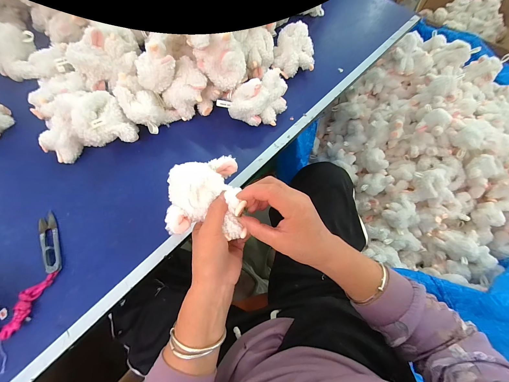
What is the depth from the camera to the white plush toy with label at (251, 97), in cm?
43.6
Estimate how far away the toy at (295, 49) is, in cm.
51.1
